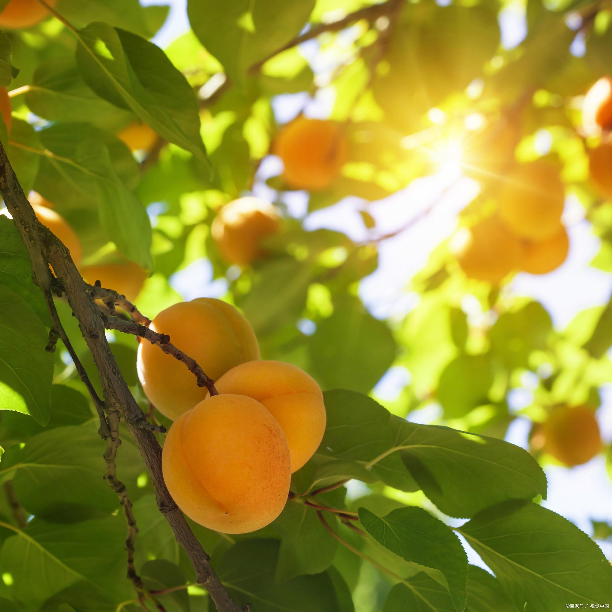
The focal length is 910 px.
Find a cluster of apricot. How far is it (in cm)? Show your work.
Pixel: (231, 422)
Edge pixels: (194, 301), (262, 525)
Size in pixels = sqrt((262 - 194)^2 + (525 - 301)^2) = 234 px
Actual size: about 8.2 cm
Depth = focal length * actual size / size in pixels = 910 * 8.2 / 234 = 31.9 cm
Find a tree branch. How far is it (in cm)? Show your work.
Pixel: (163, 347)
Edge pixels: (107, 316), (217, 392)
Size in pixels = sqrt((217 - 107)^2 + (392 - 316)^2) = 134 px
Actual size: about 4.8 cm
Depth = focal length * actual size / size in pixels = 910 * 4.8 / 134 = 32.6 cm
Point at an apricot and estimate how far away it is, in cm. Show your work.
Pixel: (227, 464)
Edge pixels: (204, 401), (252, 530)
Size in pixels = sqrt((252 - 204)^2 + (530 - 401)^2) = 138 px
Actual size: about 4.7 cm
Depth = focal length * actual size / size in pixels = 910 * 4.7 / 138 = 31.0 cm
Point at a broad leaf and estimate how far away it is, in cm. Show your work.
Pixel: (140, 83)
Edge pixels: (81, 29), (205, 151)
Size in pixels = sqrt((205 - 81)^2 + (151 - 29)^2) = 174 px
Actual size: about 7.7 cm
Depth = focal length * actual size / size in pixels = 910 * 7.7 / 174 = 40.3 cm
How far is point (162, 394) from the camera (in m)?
0.362
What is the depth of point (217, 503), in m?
0.312
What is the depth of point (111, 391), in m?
0.314
